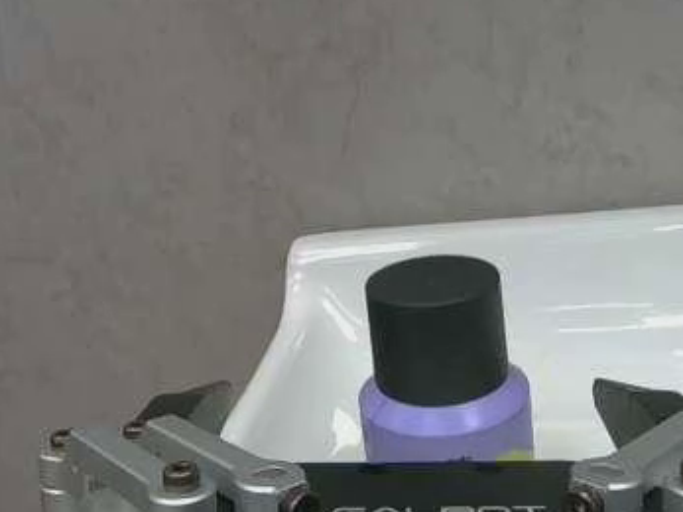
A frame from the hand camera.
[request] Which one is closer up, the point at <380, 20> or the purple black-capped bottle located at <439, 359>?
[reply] the purple black-capped bottle located at <439, 359>
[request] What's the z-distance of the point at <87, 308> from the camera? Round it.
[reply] 47cm
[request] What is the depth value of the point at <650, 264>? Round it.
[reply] 36cm
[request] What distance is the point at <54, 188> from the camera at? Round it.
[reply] 45cm
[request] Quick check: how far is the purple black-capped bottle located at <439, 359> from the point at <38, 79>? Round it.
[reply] 33cm
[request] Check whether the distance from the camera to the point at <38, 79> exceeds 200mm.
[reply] yes
